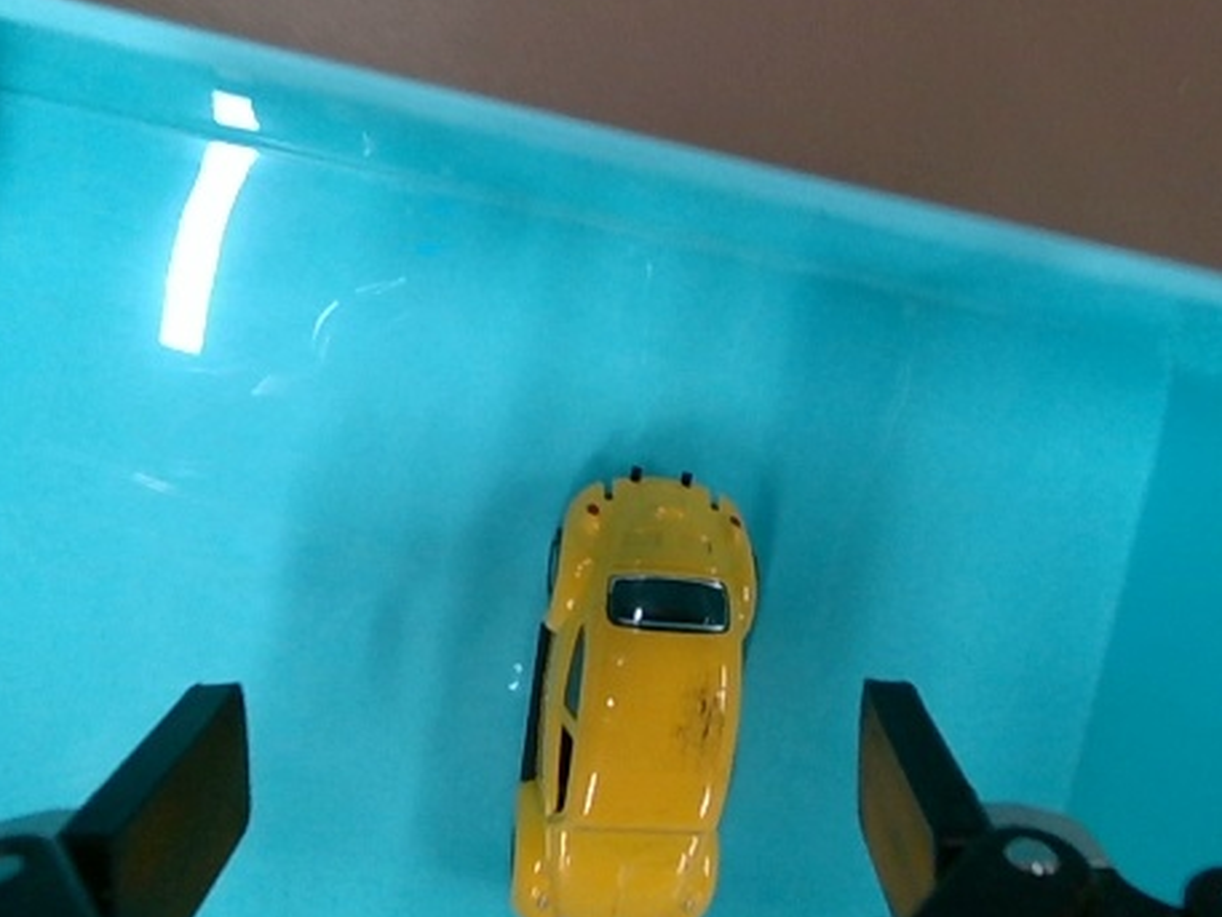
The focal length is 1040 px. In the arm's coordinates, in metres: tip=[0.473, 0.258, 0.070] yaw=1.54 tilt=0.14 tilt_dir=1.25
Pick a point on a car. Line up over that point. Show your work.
Car: at (635, 739)
Going straight down, the gripper lands at: (530, 531)
Offset right in the picture ≈ 0.017 m
Offset up in the picture ≈ -0.027 m
Picture right, in the arm's axes = (cos(yaw), sin(yaw)) = (cos(1.54), sin(1.54)) = (0.031, 1.000)
Picture up, in the arm's axes = (-sin(yaw), cos(yaw)) = (-1.000, 0.031)
Move = offset right × picture right + offset up × picture up = 0.017 × (0.031, 1.000) + (-0.027) × (-1.000, 0.031) = (0.028, 0.016) m
Goal = tip + move = (0.473, 0.258) + (0.028, 0.016) = (0.501, 0.274) m
Length of the move = √(0.028² + 0.016²) = 0.032 m
Already lined up (within 0.02 m)? 0.032 ≥ 0.02, so no
